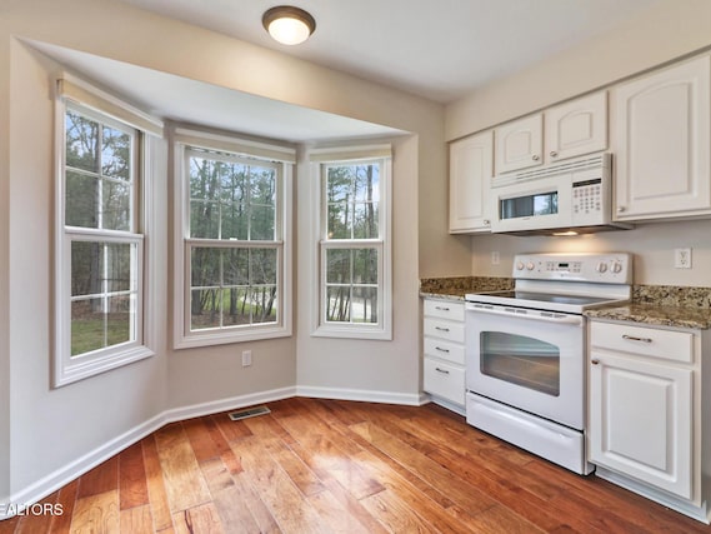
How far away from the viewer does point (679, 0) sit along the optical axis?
1.89 meters

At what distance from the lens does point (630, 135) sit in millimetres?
2080

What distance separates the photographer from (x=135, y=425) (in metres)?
2.37

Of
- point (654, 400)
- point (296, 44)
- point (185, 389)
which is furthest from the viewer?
point (185, 389)

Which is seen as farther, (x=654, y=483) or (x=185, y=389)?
(x=185, y=389)

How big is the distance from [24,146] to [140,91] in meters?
0.70

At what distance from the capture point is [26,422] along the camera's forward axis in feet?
5.68

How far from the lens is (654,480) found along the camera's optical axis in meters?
1.76

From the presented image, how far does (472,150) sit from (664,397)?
2.02 m

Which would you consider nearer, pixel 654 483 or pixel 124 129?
pixel 654 483

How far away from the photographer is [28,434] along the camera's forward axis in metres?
1.74

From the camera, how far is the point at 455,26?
6.96 feet

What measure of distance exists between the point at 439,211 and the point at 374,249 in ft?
2.03

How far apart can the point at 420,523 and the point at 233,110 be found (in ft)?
8.23

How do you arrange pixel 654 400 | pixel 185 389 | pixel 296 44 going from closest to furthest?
pixel 654 400, pixel 296 44, pixel 185 389

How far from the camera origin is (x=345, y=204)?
3.15 m

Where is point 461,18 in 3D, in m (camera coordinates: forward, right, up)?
(2.05, 0.57, 1.35)

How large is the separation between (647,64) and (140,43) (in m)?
2.64

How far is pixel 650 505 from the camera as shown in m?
1.78

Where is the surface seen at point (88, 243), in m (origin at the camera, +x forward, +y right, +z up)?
(2.12, -1.53, 0.14)

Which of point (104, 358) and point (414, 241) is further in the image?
point (414, 241)

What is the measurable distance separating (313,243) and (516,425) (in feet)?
6.40

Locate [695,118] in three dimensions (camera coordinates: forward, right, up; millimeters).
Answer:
(1854, 1653, 724)
